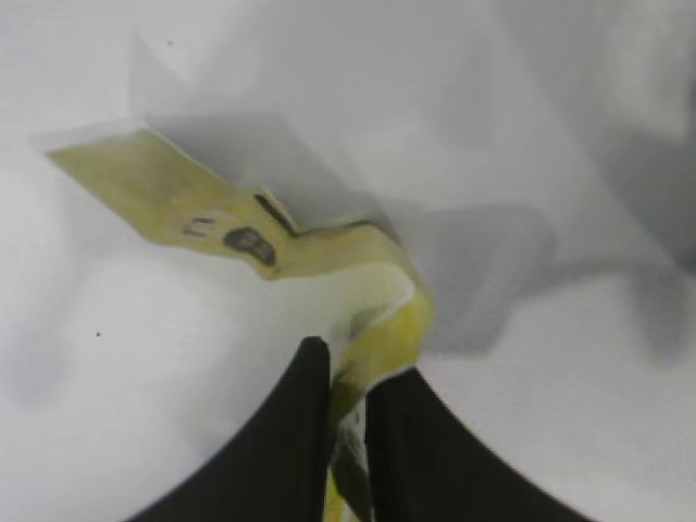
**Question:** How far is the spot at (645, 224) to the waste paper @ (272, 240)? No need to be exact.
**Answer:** About 0.08 meters.

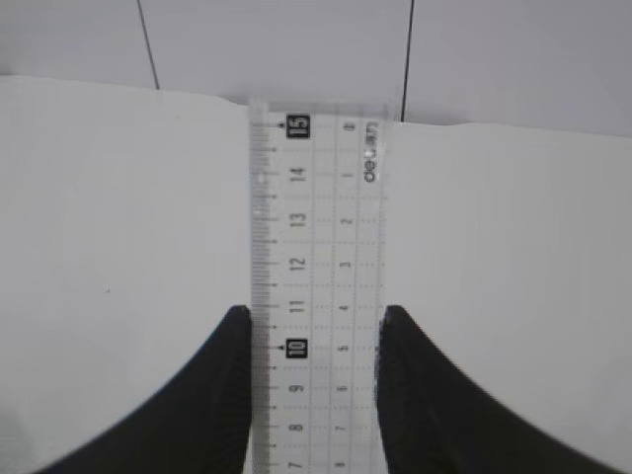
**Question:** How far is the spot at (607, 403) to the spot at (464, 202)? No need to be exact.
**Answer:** About 0.25 meters.

